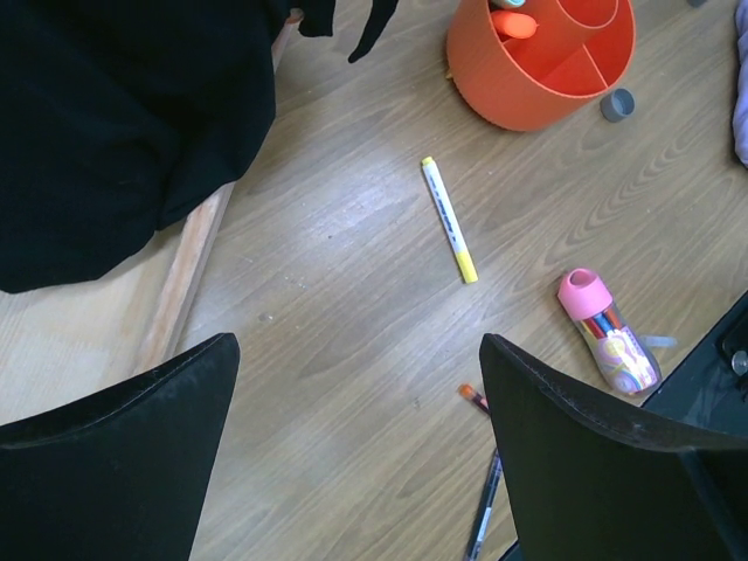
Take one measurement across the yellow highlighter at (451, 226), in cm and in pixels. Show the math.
Actual span ≈ 12.3 cm
Opposite edges: (426, 158), (472, 282)
Span in pixels = sqrt((472 - 426)^2 + (282 - 158)^2) = 132 px
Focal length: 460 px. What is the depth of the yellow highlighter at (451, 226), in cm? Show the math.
Depth = focal length * actual span / span in pixels = 460 * 12.3 / 132 = 42.9 cm
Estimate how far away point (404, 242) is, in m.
0.416
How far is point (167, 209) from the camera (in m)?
0.303
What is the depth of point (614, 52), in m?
0.400
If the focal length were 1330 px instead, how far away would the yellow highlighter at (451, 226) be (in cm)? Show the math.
Depth = focal length * actual span / span in pixels = 1330 * 12.3 / 132 = 123.9 cm
